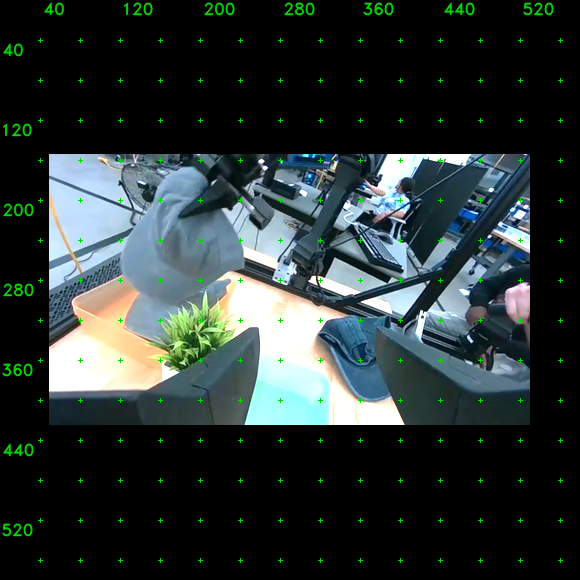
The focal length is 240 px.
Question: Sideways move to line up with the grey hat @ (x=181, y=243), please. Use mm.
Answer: Left 162mm.

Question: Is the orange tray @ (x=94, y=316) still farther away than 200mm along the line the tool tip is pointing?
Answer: Yes.

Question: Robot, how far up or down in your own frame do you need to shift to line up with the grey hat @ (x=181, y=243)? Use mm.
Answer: Up 4mm.

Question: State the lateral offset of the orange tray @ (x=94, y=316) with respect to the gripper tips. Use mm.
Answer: Left 320mm.

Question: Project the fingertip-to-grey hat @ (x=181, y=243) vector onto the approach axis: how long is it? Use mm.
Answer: About 238mm.

